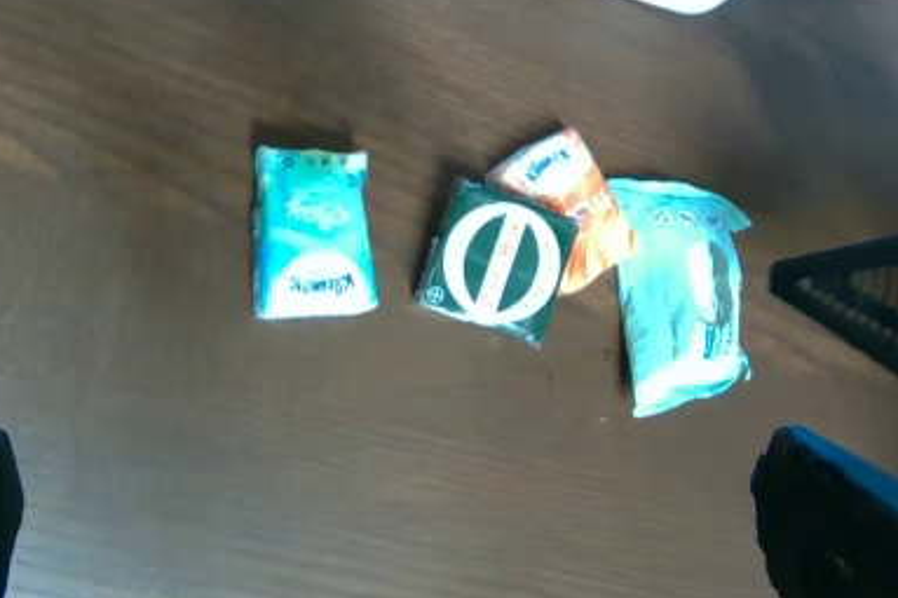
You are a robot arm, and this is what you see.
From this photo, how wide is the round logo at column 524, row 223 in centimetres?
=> 5.5 cm
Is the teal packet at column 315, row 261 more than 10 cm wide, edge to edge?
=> No
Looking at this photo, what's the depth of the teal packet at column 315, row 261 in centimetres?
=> 33.0 cm
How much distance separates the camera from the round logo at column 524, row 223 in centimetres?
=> 36.0 cm
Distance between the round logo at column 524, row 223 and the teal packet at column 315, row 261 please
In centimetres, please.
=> 10.1 cm
